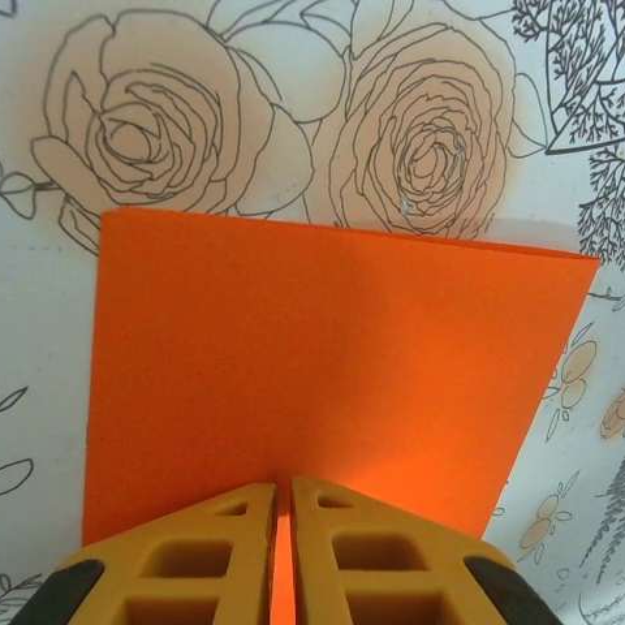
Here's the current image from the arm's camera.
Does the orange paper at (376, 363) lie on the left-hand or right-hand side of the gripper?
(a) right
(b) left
a
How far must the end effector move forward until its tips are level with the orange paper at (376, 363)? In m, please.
0.009m.
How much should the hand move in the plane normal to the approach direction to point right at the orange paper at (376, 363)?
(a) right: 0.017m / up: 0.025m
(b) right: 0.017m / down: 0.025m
a
